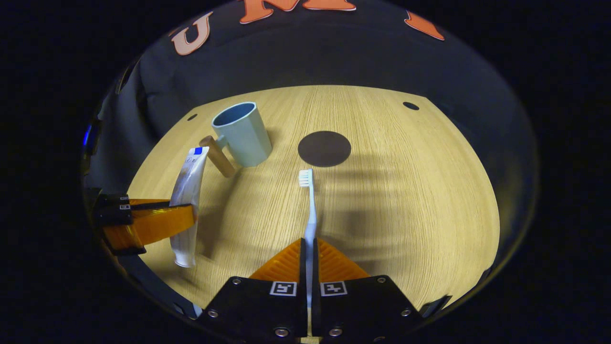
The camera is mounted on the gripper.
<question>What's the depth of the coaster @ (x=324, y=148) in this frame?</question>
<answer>~0.244 m</answer>
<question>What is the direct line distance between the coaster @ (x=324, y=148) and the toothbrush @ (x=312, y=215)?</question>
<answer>~0.133 m</answer>
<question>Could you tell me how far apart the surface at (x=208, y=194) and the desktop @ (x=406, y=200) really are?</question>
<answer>~0.300 m</answer>
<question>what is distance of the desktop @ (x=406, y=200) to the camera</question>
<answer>~0.173 m</answer>
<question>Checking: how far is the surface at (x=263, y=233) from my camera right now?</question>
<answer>~0.169 m</answer>
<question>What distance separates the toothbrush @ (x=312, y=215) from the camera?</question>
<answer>~0.157 m</answer>
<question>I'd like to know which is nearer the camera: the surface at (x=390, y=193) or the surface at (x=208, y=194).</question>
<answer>the surface at (x=390, y=193)</answer>
